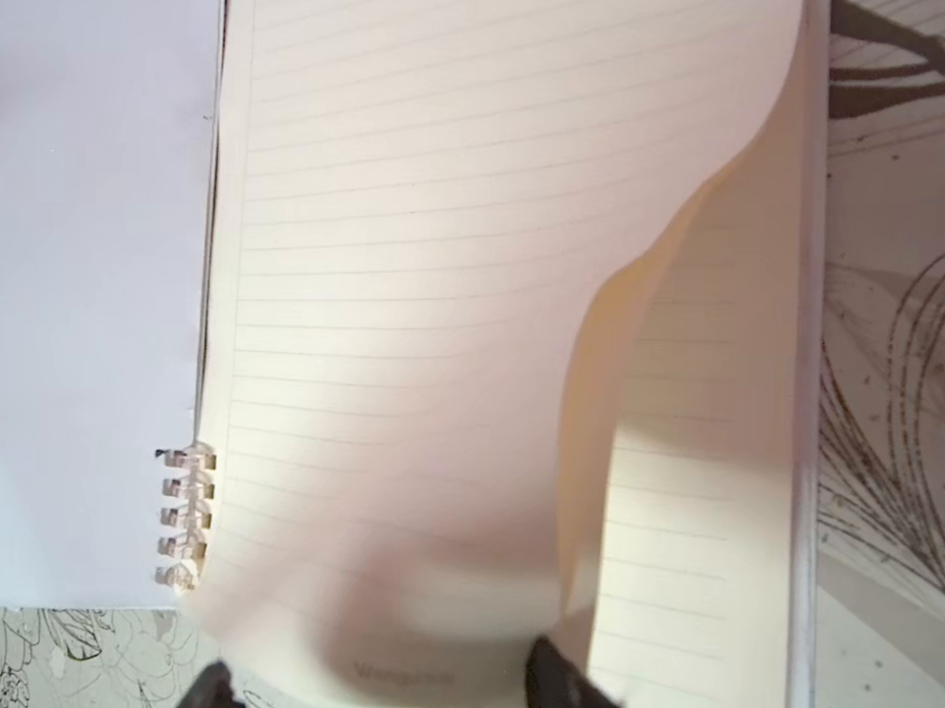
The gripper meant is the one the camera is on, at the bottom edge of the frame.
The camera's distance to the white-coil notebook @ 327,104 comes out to 20.3 cm.
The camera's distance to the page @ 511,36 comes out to 17.4 cm.
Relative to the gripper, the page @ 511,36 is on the right.
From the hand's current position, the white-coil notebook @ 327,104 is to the left.
